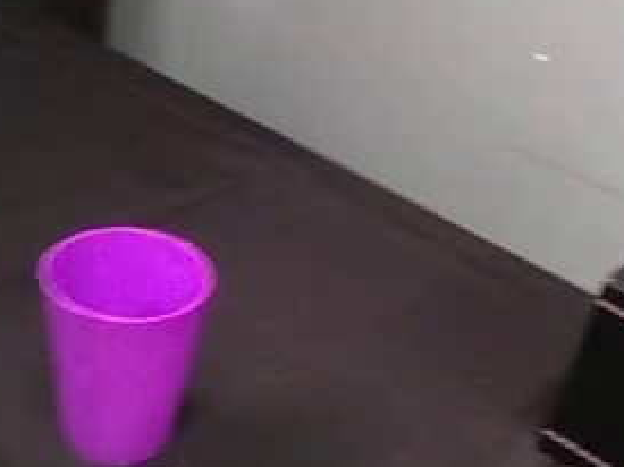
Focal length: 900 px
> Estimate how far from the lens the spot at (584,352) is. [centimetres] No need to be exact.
38 cm
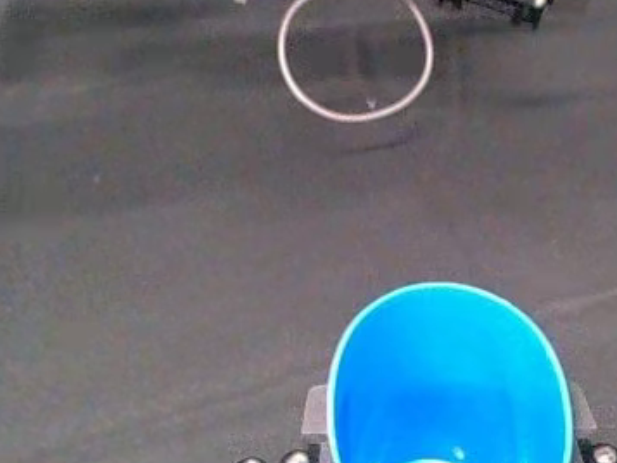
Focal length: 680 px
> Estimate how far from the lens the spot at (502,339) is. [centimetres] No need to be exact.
17 cm
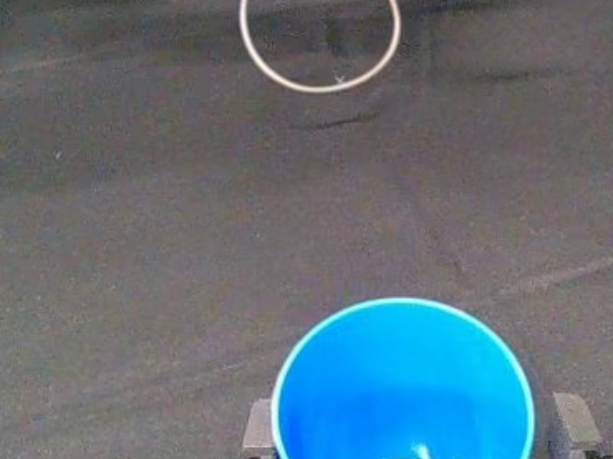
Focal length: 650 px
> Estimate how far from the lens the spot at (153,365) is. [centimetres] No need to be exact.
27 cm
